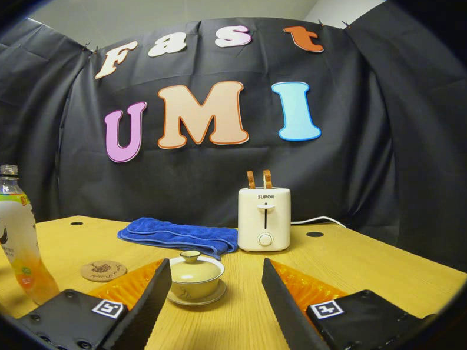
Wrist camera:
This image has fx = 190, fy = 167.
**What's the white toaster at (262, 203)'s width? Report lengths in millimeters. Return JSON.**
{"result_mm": 122}

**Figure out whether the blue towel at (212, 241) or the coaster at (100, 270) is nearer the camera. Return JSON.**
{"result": "coaster"}

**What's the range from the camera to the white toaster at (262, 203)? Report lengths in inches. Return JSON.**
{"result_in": 16.1}

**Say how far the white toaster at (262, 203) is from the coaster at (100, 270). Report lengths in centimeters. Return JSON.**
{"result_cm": 37.9}

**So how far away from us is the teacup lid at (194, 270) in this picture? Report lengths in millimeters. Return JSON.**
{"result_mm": 208}

